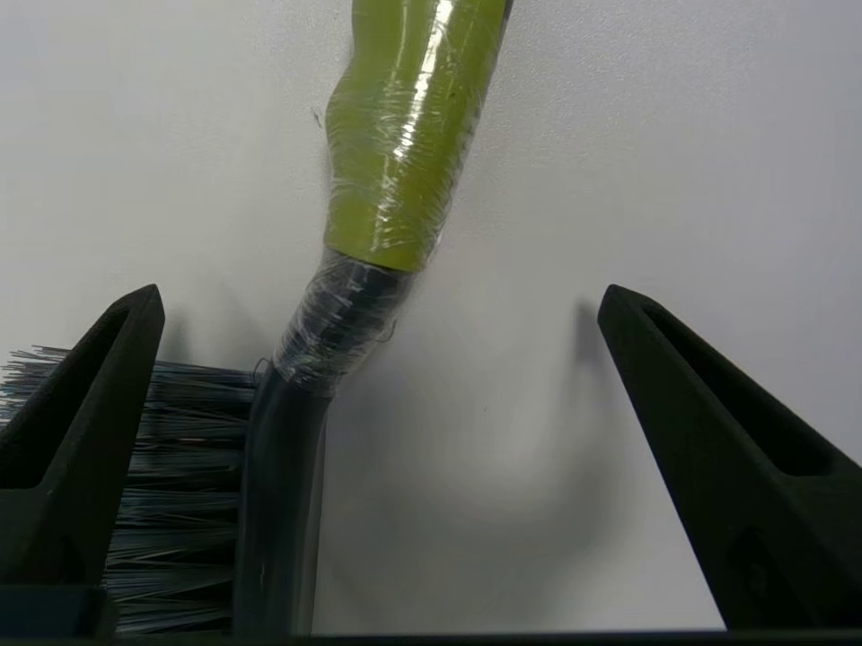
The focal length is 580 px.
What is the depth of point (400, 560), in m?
0.169
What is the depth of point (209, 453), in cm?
12.3
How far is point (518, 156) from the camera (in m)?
0.131
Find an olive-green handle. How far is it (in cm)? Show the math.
Pixel: (406, 100)
Edges: (329, 105), (469, 139)
Apparent span = sqrt((469 - 329)**2 + (139 - 105)**2) = 144 px
True span ~ 2.7 cm
Distance = focal length * true span / apparent span = 580 * 2.7 / 144 = 10.9 cm
